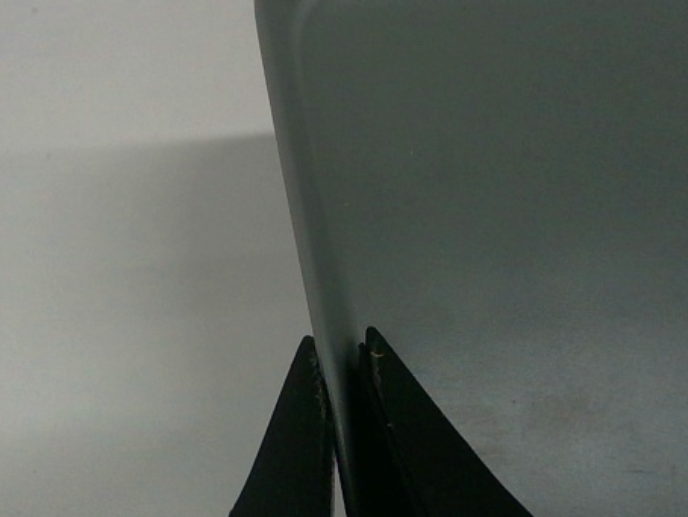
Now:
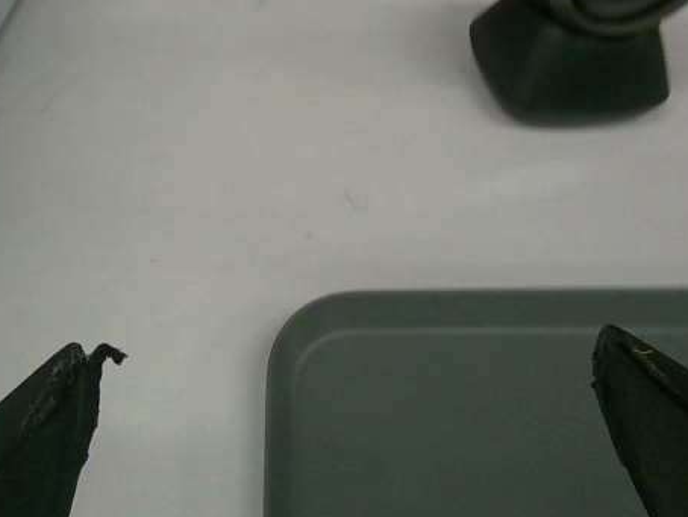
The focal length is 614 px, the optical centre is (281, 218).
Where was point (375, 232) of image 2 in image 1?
[106, 1]
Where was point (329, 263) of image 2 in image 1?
[58, 30]
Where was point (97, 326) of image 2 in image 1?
out of view
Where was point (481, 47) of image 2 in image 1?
out of view
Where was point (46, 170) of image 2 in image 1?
out of view
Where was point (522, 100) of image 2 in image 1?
out of view
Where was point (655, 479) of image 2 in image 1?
on the gripper
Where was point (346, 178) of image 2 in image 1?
out of view
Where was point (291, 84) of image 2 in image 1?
out of view
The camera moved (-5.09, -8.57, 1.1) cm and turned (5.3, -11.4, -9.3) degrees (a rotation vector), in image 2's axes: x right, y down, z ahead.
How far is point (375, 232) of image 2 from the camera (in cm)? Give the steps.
Same point in image 1: (106, 1)
Lens distortion: small
Without the rotation = (106, 1) rotated by (-5.3, 11.4, 9.3) degrees = (266, 54)
Parallax in y = 54 − 232 = -178 px
Pixels from centre = 54 − 218 = -164 px
Depth = (focal length × move down − pixels from centre × move ahead) / parallax = (614 × (-8.57) − (-164) × 1.1) / (-178) = (-5261.98 − (-180.4)) / (-178) = -5081.58 / (-178) = 28.5 cm
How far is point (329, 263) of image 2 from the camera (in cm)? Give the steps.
Same point in image 1: (58, 30)
Lens distortion: small
Without the rotation = (58, 30) rotated by (-5.3, 11.4, 9.3) degrees = (218, 76)
Parallax in y = 76 − 263 = -187 px
Pixels from centre = 76 − 218 = -142 px
Depth = (focal length × move down − pixels from centre × move ahead) / parallax = (614 × (-8.57) − (-142) × 1.1) / (-187) = (-5261.98 − (-156.2)) / (-187) = -5105.78 / (-187) = 27.3 cm
